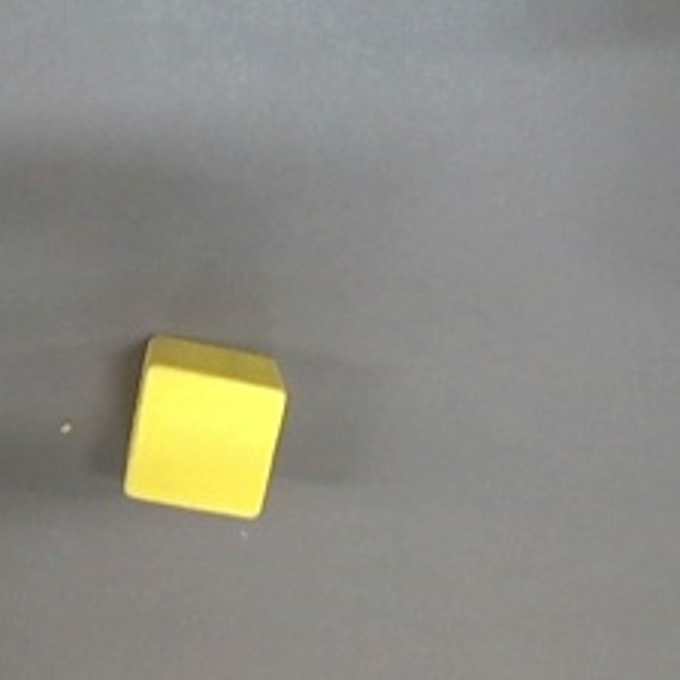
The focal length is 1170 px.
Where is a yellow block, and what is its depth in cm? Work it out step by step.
Pixel: (207, 400)
Edge pixels: (137, 415), (277, 440)
Size in pixels = sqrt((277 - 137)^2 + (440 - 415)^2) = 142 px
True size ≈ 4.9 cm
Depth = focal length * true size / size in pixels = 1170 * 4.9 / 142 = 40.4 cm
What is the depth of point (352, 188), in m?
0.433
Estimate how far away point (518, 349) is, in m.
0.459
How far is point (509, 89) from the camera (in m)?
0.427
